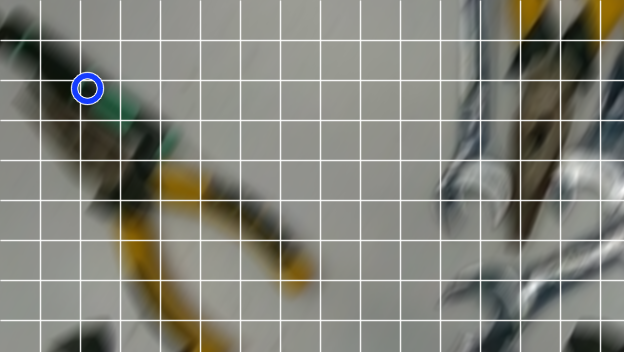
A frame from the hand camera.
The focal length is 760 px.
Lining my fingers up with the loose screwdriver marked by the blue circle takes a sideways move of 11.0 centimeters left.
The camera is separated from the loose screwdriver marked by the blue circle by 33.6 centimeters.
